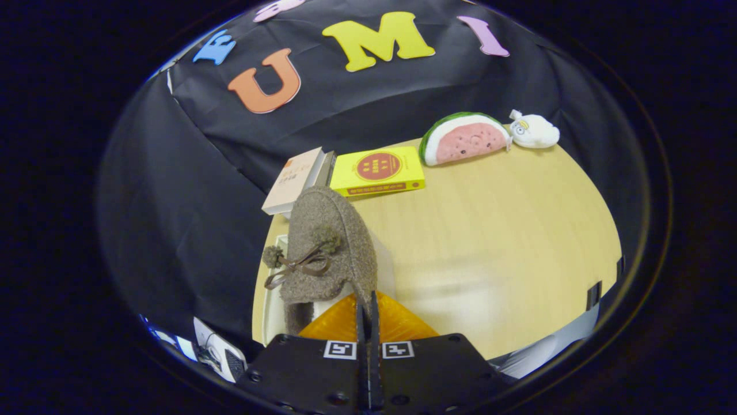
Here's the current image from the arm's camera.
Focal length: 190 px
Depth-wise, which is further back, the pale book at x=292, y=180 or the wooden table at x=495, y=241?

It would be the pale book.

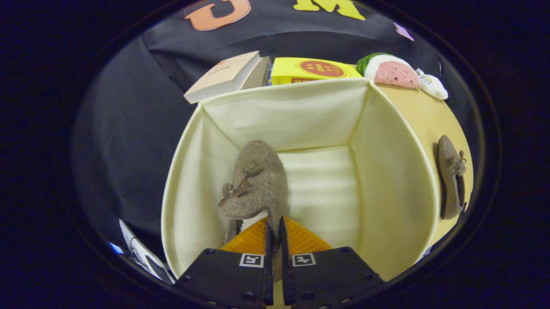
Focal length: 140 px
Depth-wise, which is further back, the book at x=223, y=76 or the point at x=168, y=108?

It would be the point at x=168, y=108.

